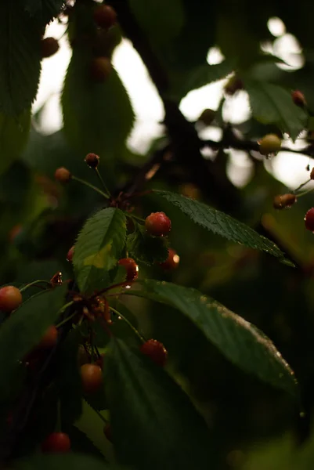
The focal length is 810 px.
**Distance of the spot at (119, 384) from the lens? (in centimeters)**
Close to 39.8 cm.

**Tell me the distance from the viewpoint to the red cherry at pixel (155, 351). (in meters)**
Depth: 0.440 m.

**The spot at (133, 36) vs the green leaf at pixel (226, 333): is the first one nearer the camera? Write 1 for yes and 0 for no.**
0

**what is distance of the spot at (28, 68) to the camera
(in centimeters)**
Maybe 50.5 cm.

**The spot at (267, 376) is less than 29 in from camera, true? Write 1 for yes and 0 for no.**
1

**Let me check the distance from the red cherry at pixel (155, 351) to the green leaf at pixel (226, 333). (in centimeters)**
My estimate is 6.6 cm.

